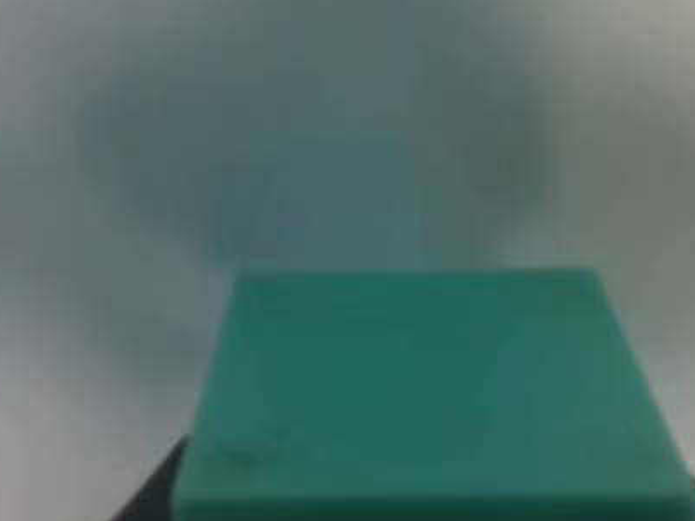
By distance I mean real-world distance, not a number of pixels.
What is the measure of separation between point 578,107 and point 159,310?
0.06m

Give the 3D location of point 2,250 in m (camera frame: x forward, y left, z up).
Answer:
(0.133, 0.043, 0.001)

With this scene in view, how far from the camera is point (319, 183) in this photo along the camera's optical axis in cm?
12.6

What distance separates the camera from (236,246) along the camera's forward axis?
131mm

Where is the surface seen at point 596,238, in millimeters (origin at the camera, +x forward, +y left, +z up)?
(127, -30, 3)

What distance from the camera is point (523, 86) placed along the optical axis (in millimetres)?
120

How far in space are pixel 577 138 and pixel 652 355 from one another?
3.1 centimetres

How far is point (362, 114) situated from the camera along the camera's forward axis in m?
0.12

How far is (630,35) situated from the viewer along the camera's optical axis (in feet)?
0.38

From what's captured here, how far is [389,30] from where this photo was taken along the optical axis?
118mm

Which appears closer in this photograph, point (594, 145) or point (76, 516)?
point (594, 145)

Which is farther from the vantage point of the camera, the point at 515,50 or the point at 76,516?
the point at 76,516

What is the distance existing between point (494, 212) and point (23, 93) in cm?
5.7

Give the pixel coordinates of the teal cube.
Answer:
(430,439)

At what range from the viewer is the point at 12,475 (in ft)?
0.48

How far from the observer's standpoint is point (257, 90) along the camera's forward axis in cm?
12.2

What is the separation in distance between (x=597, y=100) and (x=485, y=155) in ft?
0.05
